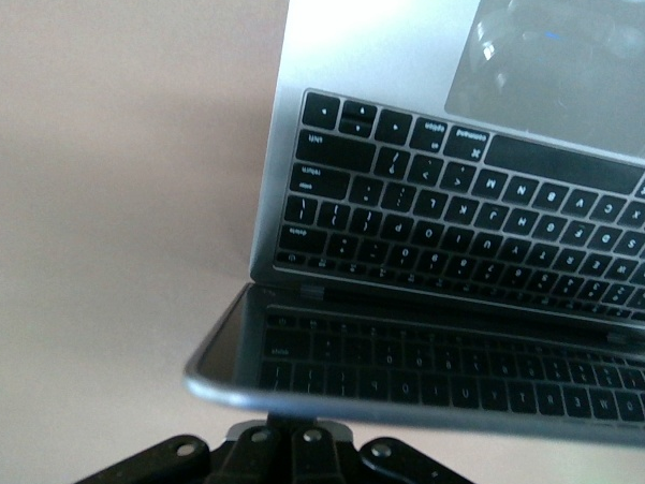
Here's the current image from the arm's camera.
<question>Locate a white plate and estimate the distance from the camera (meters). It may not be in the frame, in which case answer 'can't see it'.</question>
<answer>can't see it</answer>
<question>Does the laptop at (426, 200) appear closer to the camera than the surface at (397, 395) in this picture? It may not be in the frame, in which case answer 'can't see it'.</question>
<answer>no</answer>
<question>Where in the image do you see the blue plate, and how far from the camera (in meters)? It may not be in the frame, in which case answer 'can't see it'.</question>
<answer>can't see it</answer>
